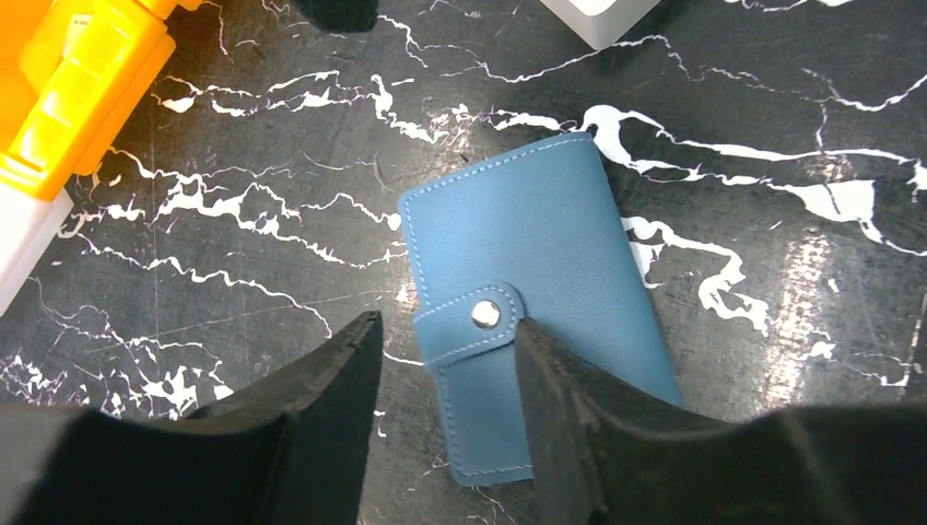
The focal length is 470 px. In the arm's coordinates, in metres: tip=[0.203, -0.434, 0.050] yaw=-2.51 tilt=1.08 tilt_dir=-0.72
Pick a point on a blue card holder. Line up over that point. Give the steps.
Blue card holder: pixel (519, 248)
Spot straight below the gripper: (456, 324)
Error right in the image ~ 0.021 m
Error up in the image ~ 0.025 m
Image right, in the arm's axes = (cos(yaw), sin(yaw)) = (cos(-2.51), sin(-2.51)) = (-0.807, -0.590)
Image up, in the arm's axes = (-sin(yaw), cos(yaw)) = (0.590, -0.807)
Move = error right * image right + error up * image up = 0.021 * (-0.807, -0.590) + 0.025 * (0.590, -0.807) = (-0.002, -0.033) m
New position = tip + move = (0.203, -0.434) + (-0.002, -0.033) = (0.201, -0.467) m
Length of the move = sqrt((-0.002)**2 + (-0.033)**2) = 0.033 m
Lined up before moving (within 0.02 m)? 0.033 >= 0.02, so no
